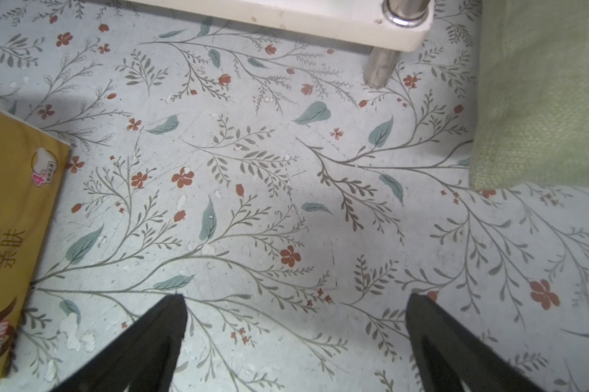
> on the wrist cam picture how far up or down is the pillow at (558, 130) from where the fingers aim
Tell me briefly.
Move 0.055 m up.
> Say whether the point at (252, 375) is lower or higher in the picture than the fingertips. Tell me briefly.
The point at (252, 375) is lower in the picture.
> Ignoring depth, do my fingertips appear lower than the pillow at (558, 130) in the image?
Yes.
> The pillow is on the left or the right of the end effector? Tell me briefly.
Right for the pillow.
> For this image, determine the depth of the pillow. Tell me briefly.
It's 0.114 m away.
